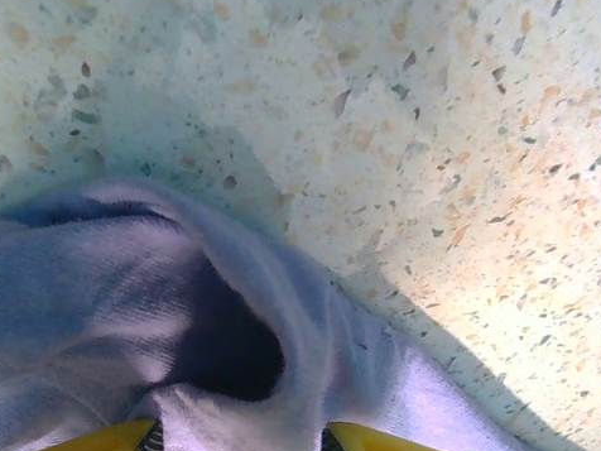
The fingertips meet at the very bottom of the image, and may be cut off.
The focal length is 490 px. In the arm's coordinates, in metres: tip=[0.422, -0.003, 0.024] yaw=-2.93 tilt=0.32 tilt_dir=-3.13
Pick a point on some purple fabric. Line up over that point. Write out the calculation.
Purple fabric: pixel (111, 302)
Spot straight below the gripper: (235, 434)
Error right in the image ≈ -0.019 m
Error up in the image ≈ 0.034 m
Image right, in the arm's axes = (cos(yaw), sin(yaw)) = (cos(-2.93), sin(-2.93)) = (-0.978, -0.210)
Image up, in the arm's axes = (-sin(yaw), cos(yaw)) = (0.210, -0.978)
Move = error right × image right + error up × image up = -0.019 × (-0.978, -0.210) + 0.034 × (0.210, -0.978) = (0.026, -0.029) m
New position = tip + move = (0.422, -0.003) + (0.026, -0.029) = (0.448, -0.032) m
Distance to move = √(0.026² + (-0.029)²) = 0.039 m
Lined up to begin with (within 0.02 m)? 0.039 ≥ 0.02, so no
